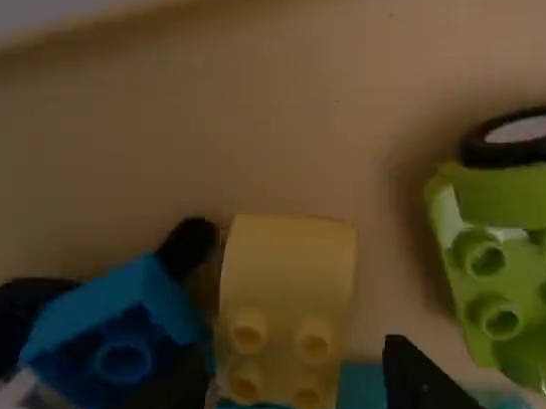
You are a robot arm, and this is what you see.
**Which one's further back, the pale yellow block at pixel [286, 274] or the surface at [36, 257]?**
The surface at [36, 257].

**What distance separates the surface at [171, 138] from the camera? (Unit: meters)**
0.108 m.

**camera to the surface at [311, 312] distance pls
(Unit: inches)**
3.6 in.

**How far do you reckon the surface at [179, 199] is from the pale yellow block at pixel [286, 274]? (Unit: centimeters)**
4.1 cm.

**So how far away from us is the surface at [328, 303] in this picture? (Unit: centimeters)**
9.1 cm.

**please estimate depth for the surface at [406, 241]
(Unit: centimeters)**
10.8 cm.

